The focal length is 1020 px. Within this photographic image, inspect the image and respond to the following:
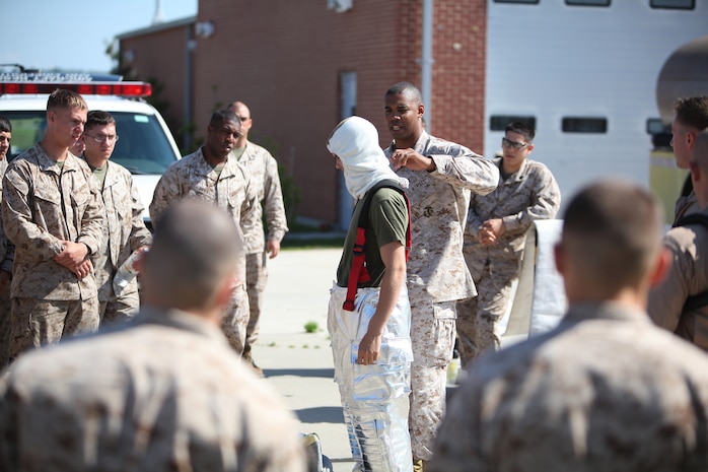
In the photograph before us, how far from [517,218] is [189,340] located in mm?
5480

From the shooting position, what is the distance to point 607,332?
2.26 meters

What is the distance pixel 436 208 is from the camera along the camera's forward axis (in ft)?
19.4

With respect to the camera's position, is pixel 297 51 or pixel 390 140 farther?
pixel 297 51

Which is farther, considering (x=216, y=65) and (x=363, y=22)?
(x=216, y=65)

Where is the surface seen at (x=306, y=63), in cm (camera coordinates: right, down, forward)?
(-94, -345, 2033)

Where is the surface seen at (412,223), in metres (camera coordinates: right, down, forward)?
(0.34, -0.07, 5.95)

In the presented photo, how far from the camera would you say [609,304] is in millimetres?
2301

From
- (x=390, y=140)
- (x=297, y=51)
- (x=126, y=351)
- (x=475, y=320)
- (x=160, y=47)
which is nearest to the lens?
(x=126, y=351)

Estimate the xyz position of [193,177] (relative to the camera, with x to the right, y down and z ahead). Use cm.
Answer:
(-115, -42, 729)

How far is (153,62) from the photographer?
1232 inches

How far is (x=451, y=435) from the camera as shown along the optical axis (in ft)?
7.59

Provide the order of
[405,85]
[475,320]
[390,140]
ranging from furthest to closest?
[390,140] > [475,320] > [405,85]

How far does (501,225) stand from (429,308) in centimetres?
184

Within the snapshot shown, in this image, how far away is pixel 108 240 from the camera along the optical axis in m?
6.49

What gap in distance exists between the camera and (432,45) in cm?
1596

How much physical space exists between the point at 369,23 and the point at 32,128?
8630 millimetres

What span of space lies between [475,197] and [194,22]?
2143 centimetres

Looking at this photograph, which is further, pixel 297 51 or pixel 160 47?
pixel 160 47

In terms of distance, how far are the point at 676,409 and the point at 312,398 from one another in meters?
5.69

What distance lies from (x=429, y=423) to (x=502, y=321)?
2.09 m

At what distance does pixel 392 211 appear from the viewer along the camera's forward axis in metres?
4.82

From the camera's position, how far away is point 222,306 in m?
2.43
